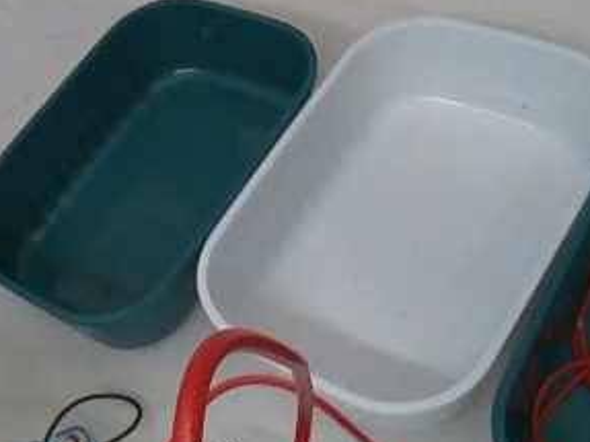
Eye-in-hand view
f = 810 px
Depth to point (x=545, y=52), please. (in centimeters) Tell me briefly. Close to 49 centimetres.
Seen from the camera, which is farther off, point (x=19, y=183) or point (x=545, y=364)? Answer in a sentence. Point (x=19, y=183) is the more distant one.
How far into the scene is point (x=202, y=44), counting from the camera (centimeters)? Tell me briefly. Approximately 59 centimetres.
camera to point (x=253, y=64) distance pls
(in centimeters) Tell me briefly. Estimated at 58 centimetres.
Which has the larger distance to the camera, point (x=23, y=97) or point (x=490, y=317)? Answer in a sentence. Point (x=23, y=97) is deeper.
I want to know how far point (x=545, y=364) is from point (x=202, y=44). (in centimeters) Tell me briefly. Close to 32 centimetres.
